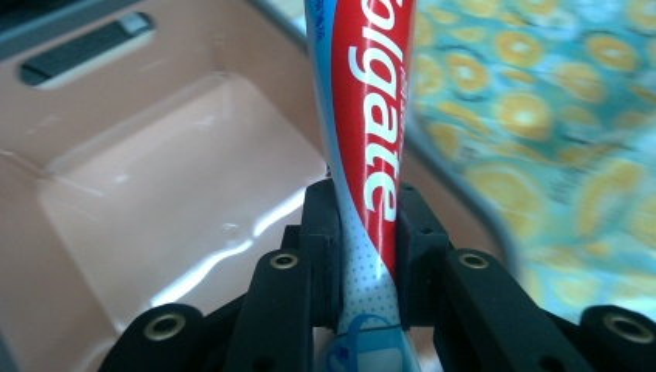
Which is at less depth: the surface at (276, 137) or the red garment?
not in the image
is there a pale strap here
no
Looking at this photo, what's the depth of the red toothpaste tube (centimetres)?
approximately 8.0 cm
